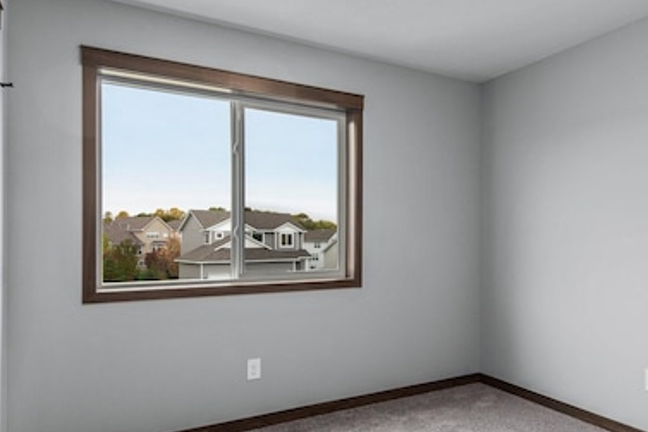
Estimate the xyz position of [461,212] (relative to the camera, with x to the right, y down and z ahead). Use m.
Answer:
(1.09, -0.03, 4.22)

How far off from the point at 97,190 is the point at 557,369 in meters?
3.00

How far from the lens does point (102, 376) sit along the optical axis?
3.10 m

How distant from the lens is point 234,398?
133 inches

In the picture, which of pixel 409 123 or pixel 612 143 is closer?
pixel 612 143

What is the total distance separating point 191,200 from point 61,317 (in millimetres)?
924

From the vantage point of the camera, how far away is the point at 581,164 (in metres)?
3.34

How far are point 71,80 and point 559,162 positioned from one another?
9.50ft

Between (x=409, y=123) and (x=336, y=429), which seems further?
(x=409, y=123)

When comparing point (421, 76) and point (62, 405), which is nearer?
point (62, 405)

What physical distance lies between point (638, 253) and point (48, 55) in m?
3.32

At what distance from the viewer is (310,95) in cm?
367

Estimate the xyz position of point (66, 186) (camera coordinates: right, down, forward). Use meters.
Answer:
(-1.28, -0.14, 3.07)

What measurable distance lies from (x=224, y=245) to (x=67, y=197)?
2.89 ft

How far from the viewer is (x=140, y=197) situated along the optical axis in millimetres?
3347

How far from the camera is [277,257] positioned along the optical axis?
373 cm

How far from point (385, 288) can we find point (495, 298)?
0.91 metres

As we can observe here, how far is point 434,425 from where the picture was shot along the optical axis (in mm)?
3281

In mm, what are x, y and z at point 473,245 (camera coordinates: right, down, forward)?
(1202, 234, 4264)

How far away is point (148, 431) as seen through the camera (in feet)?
10.4

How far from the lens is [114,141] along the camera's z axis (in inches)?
130
